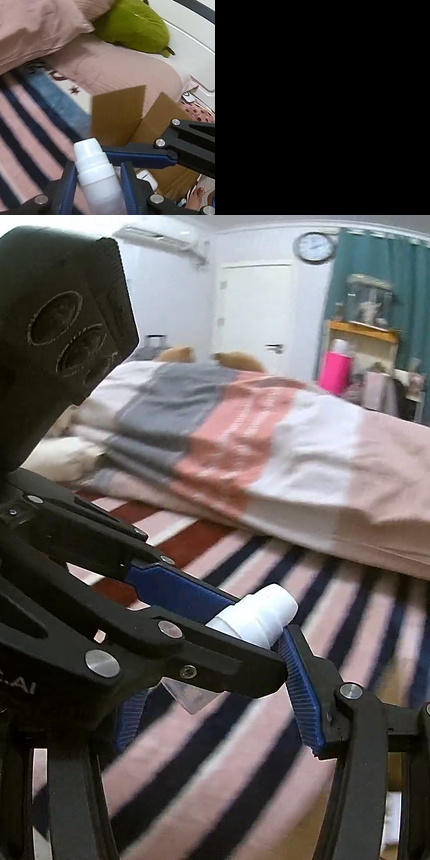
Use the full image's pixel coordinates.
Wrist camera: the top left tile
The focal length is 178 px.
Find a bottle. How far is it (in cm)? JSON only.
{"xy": [99, 179], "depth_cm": 10.8}
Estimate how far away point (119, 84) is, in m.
0.49
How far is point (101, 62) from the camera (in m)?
0.53
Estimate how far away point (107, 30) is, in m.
0.63
